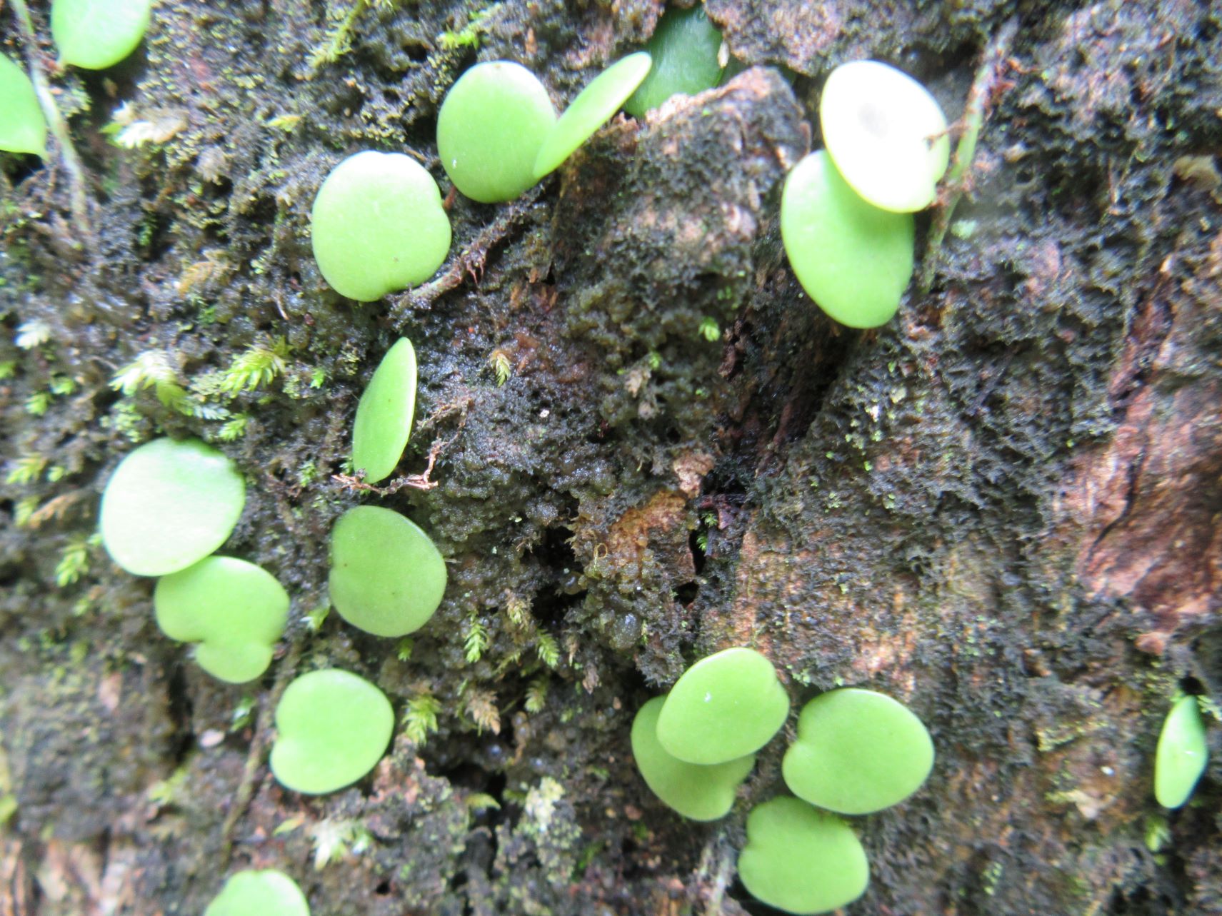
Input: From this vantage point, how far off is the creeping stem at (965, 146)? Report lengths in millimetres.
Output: 52 mm
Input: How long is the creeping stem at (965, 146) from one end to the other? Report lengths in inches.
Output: 0.7 in
